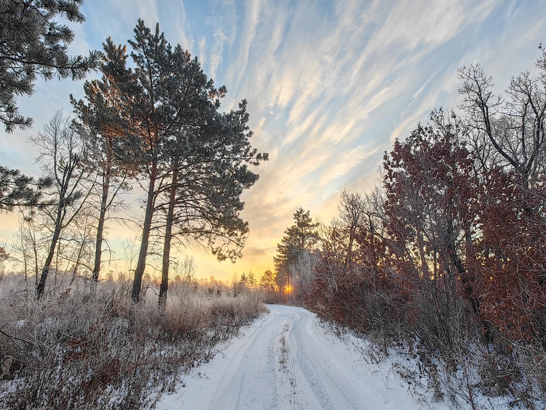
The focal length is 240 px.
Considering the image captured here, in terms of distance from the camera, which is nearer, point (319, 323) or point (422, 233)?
point (422, 233)

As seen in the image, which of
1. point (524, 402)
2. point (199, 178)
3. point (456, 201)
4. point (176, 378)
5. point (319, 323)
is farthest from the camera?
point (319, 323)

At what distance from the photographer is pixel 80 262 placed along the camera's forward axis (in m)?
10.4

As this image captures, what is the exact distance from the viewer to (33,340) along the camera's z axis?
3.96 m

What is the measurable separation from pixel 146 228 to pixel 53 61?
22.3 feet

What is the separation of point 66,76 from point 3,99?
5.69 ft

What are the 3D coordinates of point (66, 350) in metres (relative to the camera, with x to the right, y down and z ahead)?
(-4.12, 2.89, 4.59)

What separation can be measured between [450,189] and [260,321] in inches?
505

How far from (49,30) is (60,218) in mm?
9185

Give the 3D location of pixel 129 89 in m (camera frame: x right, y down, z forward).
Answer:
(-5.27, -4.23, 8.48)

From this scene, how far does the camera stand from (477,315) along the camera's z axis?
17.5 feet

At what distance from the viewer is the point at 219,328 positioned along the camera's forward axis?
9.46 m

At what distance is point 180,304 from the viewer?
842 cm

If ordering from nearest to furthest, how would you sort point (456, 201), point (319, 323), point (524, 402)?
point (524, 402) < point (456, 201) < point (319, 323)

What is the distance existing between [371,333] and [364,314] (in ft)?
4.61

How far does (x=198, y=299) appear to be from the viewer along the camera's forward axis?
454 inches

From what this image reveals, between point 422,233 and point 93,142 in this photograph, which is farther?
point 93,142

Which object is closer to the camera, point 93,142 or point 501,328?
point 501,328

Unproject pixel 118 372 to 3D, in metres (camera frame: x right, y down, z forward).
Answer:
(-2.76, 2.96, 4.11)

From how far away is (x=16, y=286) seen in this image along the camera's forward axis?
23.1ft

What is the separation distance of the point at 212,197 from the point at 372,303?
7320 millimetres

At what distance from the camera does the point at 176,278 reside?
17132mm

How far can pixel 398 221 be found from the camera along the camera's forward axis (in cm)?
653
